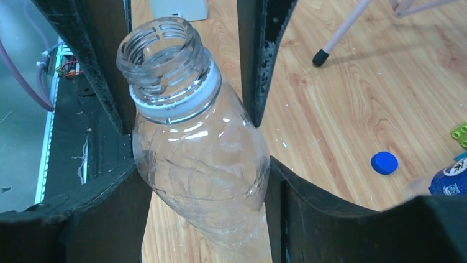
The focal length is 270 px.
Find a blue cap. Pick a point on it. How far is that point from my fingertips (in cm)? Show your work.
Where the fingertips would meet: pixel (207, 159), depth ≈ 14.9 cm
Blue cap: pixel (384, 162), depth ≈ 35.2 cm
Ahead = object depth - fingertip depth = 35.2 - 14.9 = 20.3 cm
Right of the fingertips ≈ 22.7 cm
Down from the fingertips ≈ 3.0 cm
Distance = √(ahead² + right² + down²) = √(20.3² + 22.7² + 3.0²) = 30.6 cm
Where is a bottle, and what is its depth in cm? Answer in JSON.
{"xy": [202, 150], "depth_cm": 9.8}
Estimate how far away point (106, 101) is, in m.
0.093
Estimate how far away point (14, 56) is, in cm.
48.8
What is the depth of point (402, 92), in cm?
42.4
